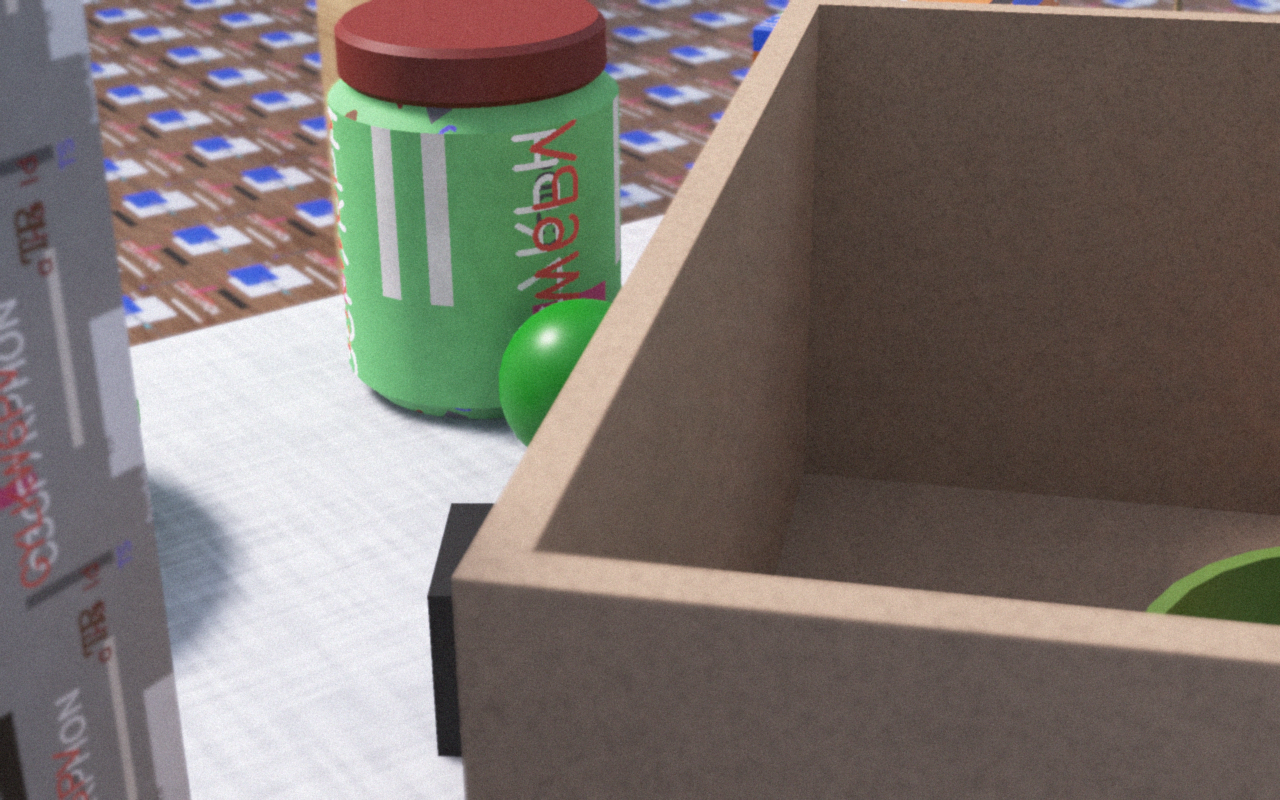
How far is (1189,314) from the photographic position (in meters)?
0.43

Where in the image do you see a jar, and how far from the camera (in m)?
(469,186), 0.469 m

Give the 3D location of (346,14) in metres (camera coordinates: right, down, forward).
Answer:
(-0.077, -0.101, 0.492)

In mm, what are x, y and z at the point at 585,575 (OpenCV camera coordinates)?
(-6, 18, 195)

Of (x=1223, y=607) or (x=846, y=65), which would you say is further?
(x=846, y=65)

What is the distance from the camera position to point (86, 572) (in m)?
0.22

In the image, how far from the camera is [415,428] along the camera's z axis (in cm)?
49.9

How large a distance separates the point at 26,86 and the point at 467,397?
11.66 inches

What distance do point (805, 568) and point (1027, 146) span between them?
0.350 ft

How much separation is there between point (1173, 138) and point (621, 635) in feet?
0.86

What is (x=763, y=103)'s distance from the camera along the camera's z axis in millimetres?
348

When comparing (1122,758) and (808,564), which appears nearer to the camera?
(1122,758)

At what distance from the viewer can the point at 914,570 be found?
16.69 inches

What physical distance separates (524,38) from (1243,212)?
17.7cm

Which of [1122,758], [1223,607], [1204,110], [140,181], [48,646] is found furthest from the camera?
[140,181]

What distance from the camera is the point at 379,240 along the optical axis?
0.48 m

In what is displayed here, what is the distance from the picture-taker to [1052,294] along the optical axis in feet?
1.42

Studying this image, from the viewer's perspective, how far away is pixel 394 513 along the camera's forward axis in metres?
0.46
